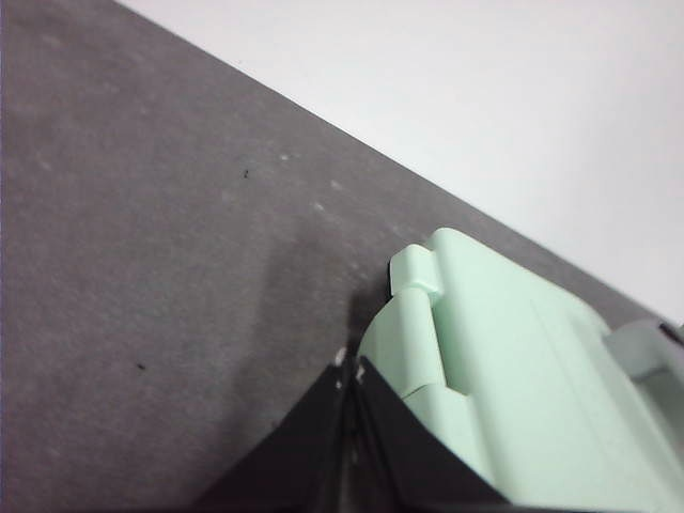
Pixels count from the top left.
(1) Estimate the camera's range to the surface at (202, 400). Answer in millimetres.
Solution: 246
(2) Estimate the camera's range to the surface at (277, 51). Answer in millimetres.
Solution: 654
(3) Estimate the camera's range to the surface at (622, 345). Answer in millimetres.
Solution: 326
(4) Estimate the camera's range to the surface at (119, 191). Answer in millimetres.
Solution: 330
